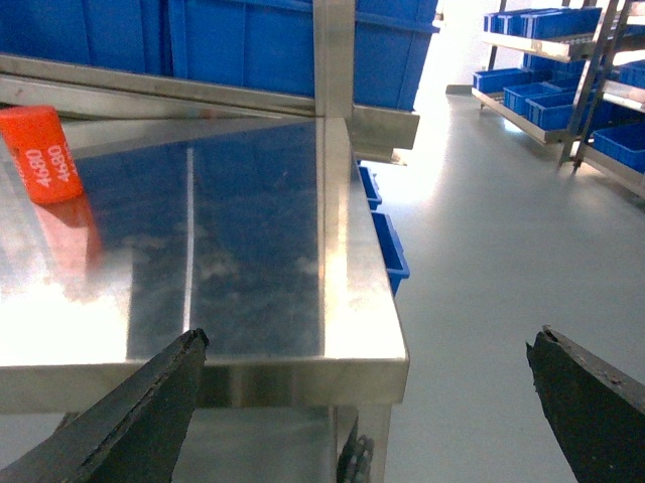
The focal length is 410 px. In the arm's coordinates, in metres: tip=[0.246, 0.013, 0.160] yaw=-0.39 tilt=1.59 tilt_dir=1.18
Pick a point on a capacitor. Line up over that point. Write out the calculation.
Capacitor: pixel (39, 154)
Where the gripper would land: below the picture
Gap right in the picture ≈ -0.283 m
Gap up in the picture ≈ 0.285 m
Picture right, in the arm's axes = (cos(yaw), sin(yaw)) = (cos(-0.39), sin(-0.39)) = (0.925, -0.380)
Picture up, in the arm's axes = (-sin(yaw), cos(yaw)) = (0.380, 0.925)
Move = gap right * picture right + gap up * picture up = -0.283 * (0.925, -0.380) + 0.285 * (0.380, 0.925) = (-0.153, 0.371) m
New position = tip + move = (0.246, 0.013) + (-0.153, 0.371) = (0.093, 0.384) m
Distance to move = sqrt((-0.153)^2 + 0.371^2) = 0.401 m
Lined up before the move (within 0.02 m)? 0.401 >= 0.02, so no
